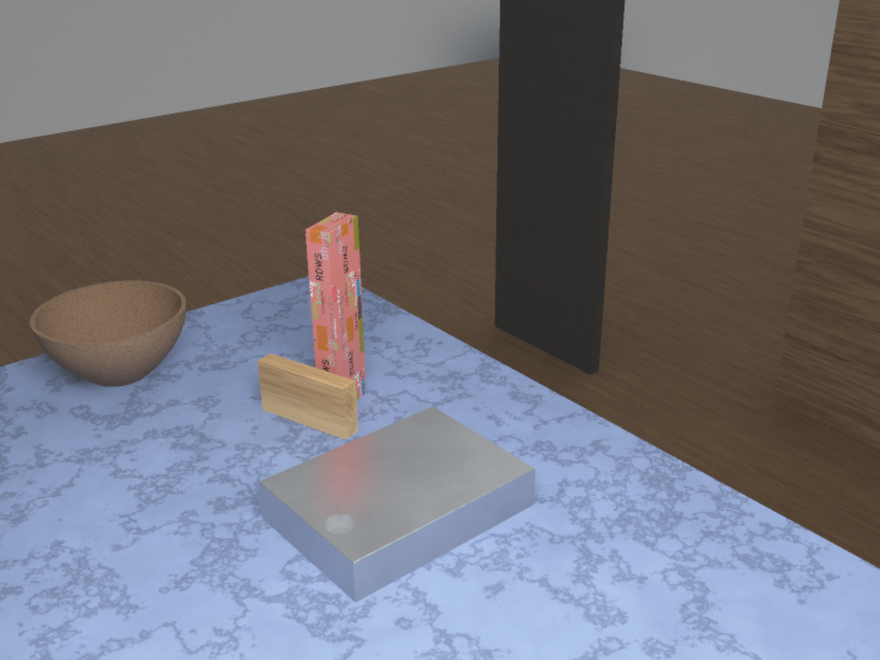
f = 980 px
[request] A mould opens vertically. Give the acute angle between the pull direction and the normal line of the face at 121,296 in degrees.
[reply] 74 degrees
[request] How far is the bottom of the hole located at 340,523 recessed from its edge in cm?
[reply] 1.3cm
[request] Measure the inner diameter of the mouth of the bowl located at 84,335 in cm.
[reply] 14.5cm
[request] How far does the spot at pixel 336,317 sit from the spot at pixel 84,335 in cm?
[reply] 32.1cm
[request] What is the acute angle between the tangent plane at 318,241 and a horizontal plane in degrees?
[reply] 90 degrees
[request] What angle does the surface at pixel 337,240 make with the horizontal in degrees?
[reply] 90 degrees
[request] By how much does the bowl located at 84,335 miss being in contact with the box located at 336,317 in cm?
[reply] 15.8cm
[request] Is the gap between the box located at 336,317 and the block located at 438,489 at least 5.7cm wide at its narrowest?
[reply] Yes
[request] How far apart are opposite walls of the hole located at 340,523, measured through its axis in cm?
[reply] 2.4cm
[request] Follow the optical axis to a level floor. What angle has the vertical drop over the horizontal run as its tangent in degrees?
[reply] 26 degrees
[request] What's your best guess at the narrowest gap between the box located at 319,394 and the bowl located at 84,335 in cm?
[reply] 10.7cm
